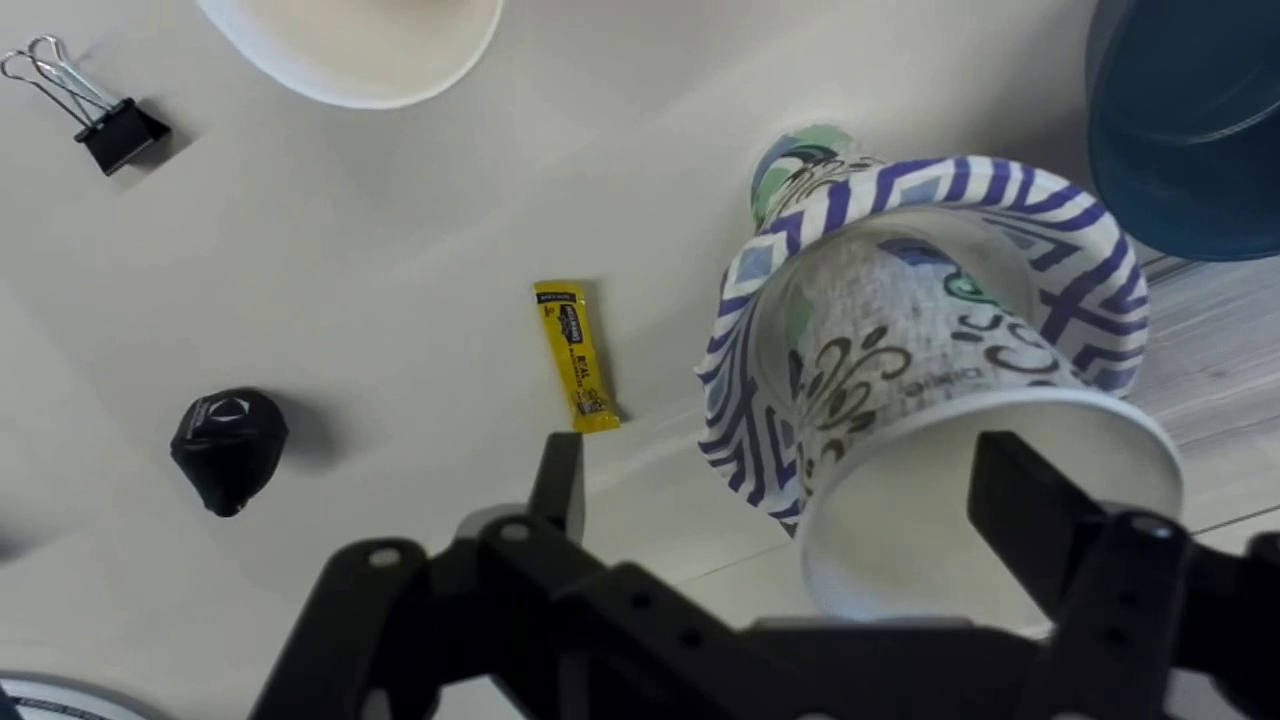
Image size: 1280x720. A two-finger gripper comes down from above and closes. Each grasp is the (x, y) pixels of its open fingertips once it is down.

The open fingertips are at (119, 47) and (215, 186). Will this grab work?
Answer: No

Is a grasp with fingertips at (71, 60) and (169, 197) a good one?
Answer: Yes

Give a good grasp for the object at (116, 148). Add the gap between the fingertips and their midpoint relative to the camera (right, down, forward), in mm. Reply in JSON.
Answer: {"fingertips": [[83, 80], [160, 179]], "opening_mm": 48, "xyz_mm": [-236, -106, 332]}

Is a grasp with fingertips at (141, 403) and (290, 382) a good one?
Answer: No

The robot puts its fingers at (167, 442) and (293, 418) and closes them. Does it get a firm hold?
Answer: Yes

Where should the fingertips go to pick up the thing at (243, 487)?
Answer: [[191, 384], [291, 485]]

